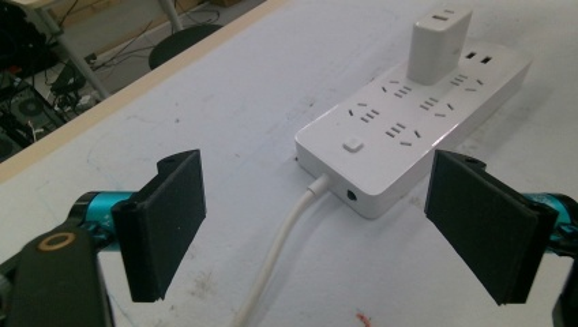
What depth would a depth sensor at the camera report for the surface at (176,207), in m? approximately 0.085 meters
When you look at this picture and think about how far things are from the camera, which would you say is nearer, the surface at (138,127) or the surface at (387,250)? the surface at (387,250)
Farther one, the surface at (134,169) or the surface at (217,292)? the surface at (134,169)
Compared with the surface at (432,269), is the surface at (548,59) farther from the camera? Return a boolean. true
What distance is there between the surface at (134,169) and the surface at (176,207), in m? approximately 0.235 meters
